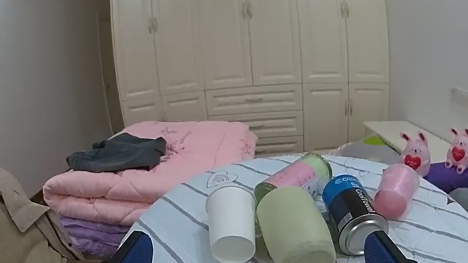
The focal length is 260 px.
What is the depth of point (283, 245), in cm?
25.3
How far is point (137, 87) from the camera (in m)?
2.017
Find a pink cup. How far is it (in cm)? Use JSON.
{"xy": [400, 182], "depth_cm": 34.3}
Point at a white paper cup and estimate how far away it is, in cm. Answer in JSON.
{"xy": [231, 205], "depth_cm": 31.9}
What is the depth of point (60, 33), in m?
2.149
